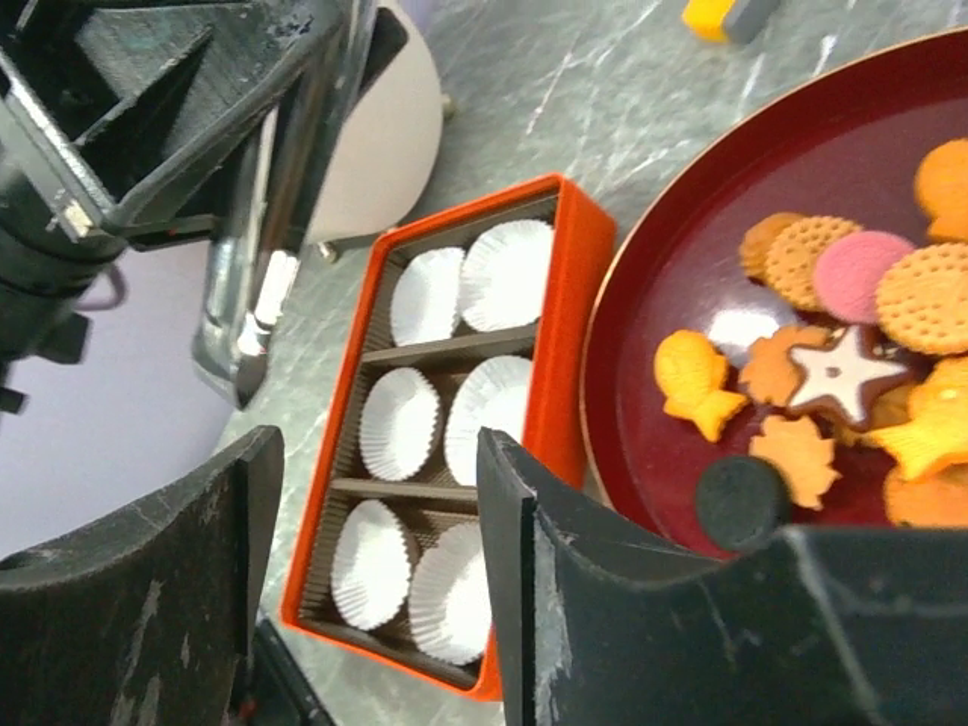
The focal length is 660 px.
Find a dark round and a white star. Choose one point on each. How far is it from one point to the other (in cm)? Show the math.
Dark round: pixel (743, 495), depth ≈ 30.3 cm
White star: pixel (840, 369), depth ≈ 28.5 cm
Gap in the image plane ≈ 6.8 cm
Depth gap = 30.3 - 28.5 = 1.8 cm
Total distance = sqrt(gap in the image plane^2 + depth gap^2) = sqrt(6.8^2 + 1.8^2) = 7.0 cm
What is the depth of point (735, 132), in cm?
37.4
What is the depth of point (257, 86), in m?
0.170
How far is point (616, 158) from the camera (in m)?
0.474
